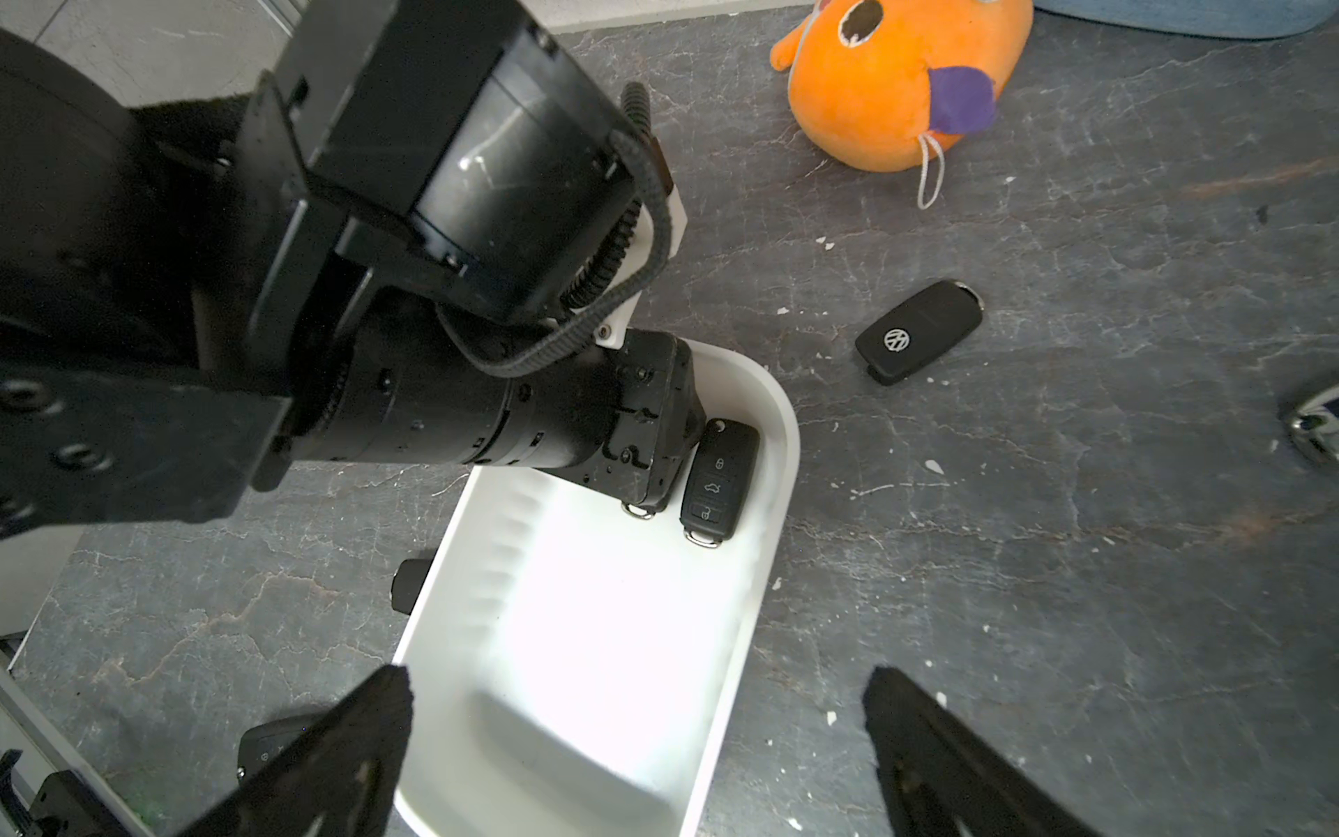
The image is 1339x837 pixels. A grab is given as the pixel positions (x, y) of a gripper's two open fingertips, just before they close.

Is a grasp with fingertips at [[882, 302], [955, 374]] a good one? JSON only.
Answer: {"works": true}

